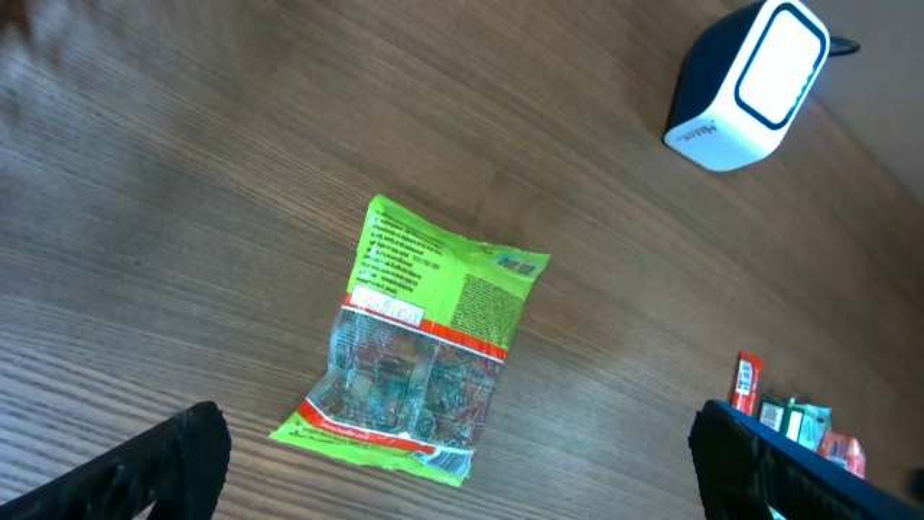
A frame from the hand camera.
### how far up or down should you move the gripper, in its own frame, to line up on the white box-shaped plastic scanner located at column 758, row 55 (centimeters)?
You'd move 5.7 centimeters up.

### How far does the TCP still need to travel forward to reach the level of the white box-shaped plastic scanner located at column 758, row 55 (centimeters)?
33.4 centimeters forward.

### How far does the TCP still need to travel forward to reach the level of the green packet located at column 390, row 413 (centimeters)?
14.7 centimeters forward.

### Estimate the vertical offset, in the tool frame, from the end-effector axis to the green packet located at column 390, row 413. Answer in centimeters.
It's 13.9 centimeters down.

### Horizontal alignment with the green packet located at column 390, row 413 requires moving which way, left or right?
Left, no doubt.

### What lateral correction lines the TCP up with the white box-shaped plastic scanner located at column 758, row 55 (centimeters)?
23.6 centimeters to the right, roughly.

